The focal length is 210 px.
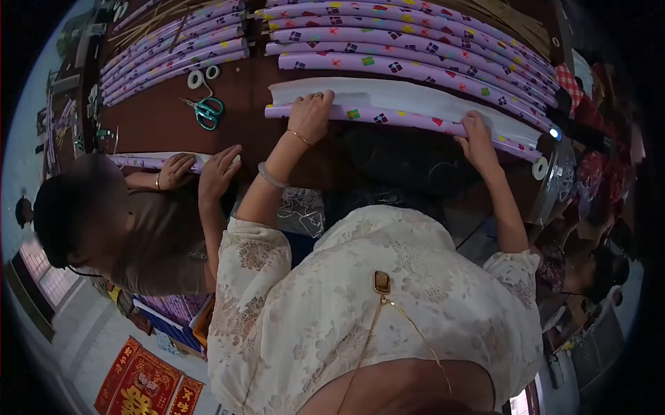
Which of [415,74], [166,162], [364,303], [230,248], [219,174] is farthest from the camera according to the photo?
[166,162]

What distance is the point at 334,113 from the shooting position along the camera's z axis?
14.81 inches

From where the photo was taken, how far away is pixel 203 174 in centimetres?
41.7

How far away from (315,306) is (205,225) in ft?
1.24

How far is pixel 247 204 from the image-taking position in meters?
0.34

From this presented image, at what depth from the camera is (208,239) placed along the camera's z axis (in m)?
0.45

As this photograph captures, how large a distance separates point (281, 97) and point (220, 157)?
7.22 inches

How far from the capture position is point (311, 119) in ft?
1.12

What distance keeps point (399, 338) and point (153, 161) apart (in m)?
0.78

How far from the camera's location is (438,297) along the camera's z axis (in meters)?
0.19

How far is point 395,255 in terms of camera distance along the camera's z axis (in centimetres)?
22.8

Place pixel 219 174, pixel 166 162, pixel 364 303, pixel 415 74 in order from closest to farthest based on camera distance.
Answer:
pixel 364 303, pixel 415 74, pixel 219 174, pixel 166 162

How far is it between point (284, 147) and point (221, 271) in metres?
0.22

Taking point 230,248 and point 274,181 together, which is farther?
point 274,181

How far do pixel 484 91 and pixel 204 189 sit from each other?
656 millimetres

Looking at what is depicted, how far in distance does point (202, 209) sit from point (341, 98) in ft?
1.28

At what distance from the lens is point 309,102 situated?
0.34 meters

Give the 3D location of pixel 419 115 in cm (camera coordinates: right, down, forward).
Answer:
(18.6, -19.1, 36.3)

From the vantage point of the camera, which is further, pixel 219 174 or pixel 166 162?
pixel 166 162

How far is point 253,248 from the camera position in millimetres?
307

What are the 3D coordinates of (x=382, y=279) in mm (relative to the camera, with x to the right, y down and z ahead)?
(59, 71, 208)

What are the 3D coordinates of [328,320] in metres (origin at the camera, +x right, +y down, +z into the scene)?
(0.002, 0.098, 0.171)
